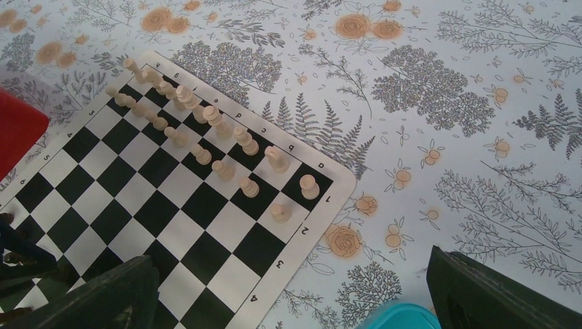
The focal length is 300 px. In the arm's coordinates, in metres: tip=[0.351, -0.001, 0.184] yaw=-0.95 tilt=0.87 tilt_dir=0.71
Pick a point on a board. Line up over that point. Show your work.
Board: at (137, 205)
Where the gripper would land: (324, 288)
Gap right in the picture ≈ -0.194 m
Gap up in the picture ≈ 0.081 m
Picture right, in the arm's axes = (cos(yaw), sin(yaw)) = (cos(-0.95), sin(-0.95)) = (0.582, -0.813)
Picture up, in the arm's axes = (-sin(yaw), cos(yaw)) = (0.813, 0.582)
Move = gap right × picture right + gap up × picture up = -0.194 × (0.582, -0.813) + 0.081 × (0.813, 0.582) = (-0.047, 0.205) m
New position = tip + move = (0.351, -0.001) + (-0.047, 0.205) = (0.304, 0.204) m
Distance to move = √((-0.047)² + 0.205²) = 0.210 m
Lined up already (within 0.02 m)? 0.210 ≥ 0.02, so no
